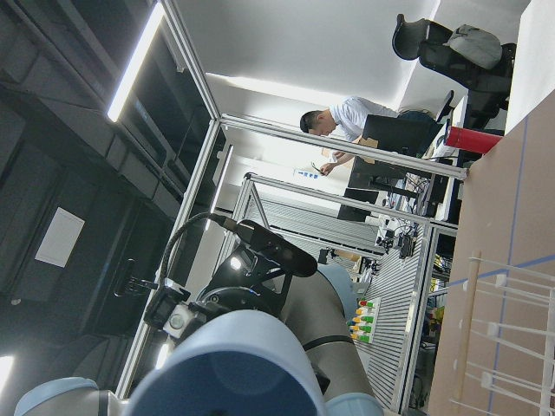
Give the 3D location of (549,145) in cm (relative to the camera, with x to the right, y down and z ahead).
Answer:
(58.3, -13.2, 85.6)

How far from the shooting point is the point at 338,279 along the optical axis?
0.526 meters

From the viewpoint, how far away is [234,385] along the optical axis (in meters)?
0.282

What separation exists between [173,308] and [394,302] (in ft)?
6.614

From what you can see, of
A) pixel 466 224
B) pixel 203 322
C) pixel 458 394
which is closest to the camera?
pixel 203 322

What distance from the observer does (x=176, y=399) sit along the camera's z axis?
23.8cm

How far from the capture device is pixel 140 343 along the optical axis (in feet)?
4.190

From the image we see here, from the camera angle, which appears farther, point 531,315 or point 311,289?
point 531,315

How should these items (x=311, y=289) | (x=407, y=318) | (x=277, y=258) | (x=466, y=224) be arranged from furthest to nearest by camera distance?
(x=407, y=318), (x=466, y=224), (x=311, y=289), (x=277, y=258)

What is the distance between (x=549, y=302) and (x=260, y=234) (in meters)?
0.615

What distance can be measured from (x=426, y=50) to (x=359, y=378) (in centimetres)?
297.2

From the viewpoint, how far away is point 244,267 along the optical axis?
40.8 cm

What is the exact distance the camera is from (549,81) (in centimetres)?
111.8

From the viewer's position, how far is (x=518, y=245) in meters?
0.889

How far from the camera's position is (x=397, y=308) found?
2052 millimetres

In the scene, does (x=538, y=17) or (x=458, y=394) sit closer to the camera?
(x=458, y=394)

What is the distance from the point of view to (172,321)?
0.328m

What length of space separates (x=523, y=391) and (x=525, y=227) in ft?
1.116

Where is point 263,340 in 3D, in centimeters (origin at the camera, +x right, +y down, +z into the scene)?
(-0.7, 6.9, 20.7)

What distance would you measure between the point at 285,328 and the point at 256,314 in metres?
0.020

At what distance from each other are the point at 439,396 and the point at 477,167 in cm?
70.9

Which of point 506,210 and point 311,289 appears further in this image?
point 506,210

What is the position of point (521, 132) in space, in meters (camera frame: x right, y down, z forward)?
(0.620, -0.189, 1.014)
